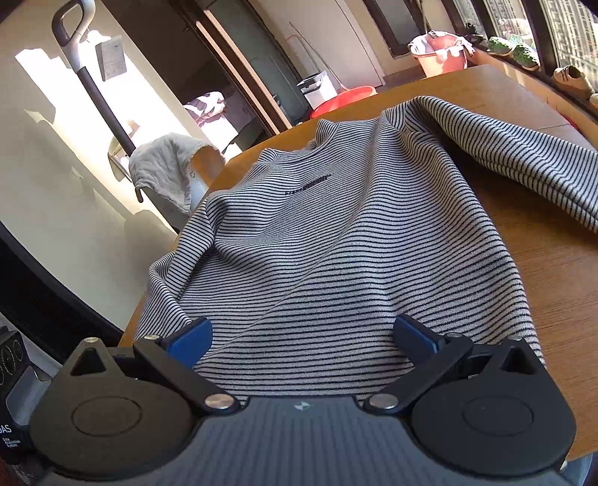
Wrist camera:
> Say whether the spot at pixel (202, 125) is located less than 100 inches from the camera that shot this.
Yes.
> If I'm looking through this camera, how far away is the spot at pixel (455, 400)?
Roughly 2.0 inches.
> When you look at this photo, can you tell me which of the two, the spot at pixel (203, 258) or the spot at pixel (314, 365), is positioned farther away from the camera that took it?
The spot at pixel (203, 258).
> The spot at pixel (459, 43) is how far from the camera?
Roughly 48.2 inches.
